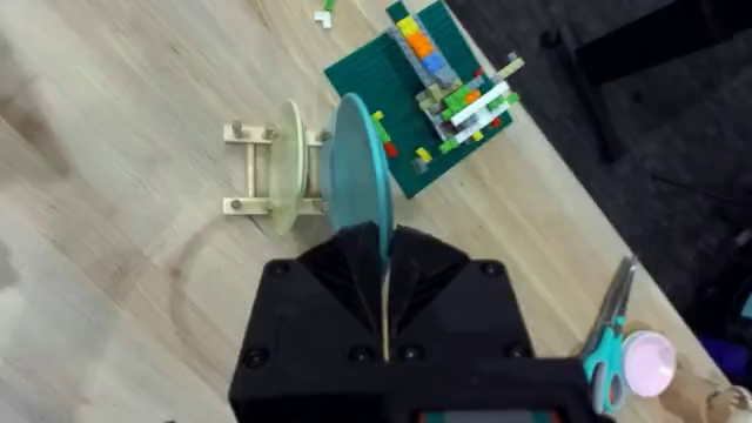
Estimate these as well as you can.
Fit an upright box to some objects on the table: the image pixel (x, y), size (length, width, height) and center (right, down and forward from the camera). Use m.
teal-handled scissors: [602, 358], [0.187, 0.069, 0.030], [0.283, 0.146, 0.524] m

